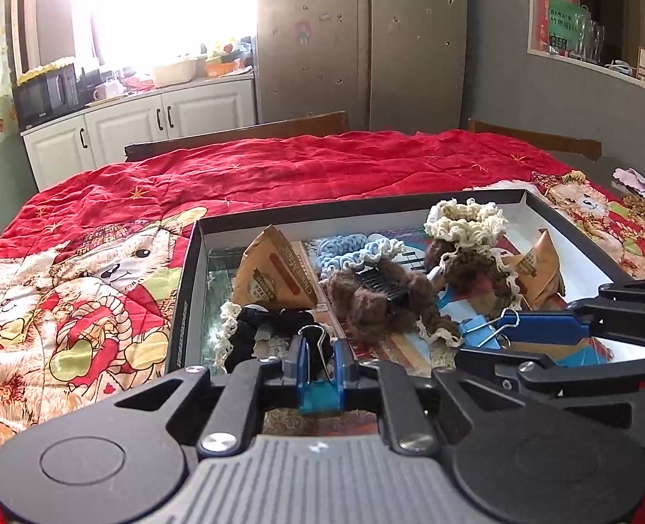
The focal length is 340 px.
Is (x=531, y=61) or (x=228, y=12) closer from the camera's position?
(x=531, y=61)

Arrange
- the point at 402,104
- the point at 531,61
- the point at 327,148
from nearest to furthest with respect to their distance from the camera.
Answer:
1. the point at 327,148
2. the point at 531,61
3. the point at 402,104

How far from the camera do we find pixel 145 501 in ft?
0.128

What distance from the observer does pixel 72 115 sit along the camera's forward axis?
1.268m

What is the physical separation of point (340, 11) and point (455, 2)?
538 mm

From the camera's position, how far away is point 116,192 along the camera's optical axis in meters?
0.390

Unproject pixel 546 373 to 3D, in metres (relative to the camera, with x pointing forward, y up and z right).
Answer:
(0.107, -0.044, 0.088)

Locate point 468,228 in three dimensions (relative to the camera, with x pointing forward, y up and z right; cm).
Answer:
(21.0, 2.2, 9.7)

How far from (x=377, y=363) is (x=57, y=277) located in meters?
0.311

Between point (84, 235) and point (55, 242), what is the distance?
0.048 metres

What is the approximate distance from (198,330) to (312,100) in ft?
4.097

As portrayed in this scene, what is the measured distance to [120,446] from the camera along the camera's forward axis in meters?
0.051

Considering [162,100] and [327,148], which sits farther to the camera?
[162,100]

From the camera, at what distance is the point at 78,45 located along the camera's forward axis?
1304 mm

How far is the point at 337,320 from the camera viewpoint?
0.210 metres

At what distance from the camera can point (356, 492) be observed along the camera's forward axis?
0.046 metres

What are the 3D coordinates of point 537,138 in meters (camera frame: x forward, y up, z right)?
(0.695, 0.317, 0.549)

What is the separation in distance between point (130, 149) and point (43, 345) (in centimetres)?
49.2

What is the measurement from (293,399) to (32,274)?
32.9cm

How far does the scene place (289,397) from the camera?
98 millimetres

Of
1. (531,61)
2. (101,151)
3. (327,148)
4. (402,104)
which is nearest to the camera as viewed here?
(327,148)

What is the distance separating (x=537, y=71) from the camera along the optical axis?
93.6 centimetres

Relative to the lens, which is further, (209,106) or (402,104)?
(209,106)
